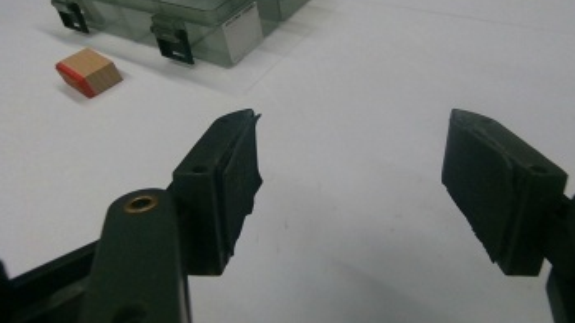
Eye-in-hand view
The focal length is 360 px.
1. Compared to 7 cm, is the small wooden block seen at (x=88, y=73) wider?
no
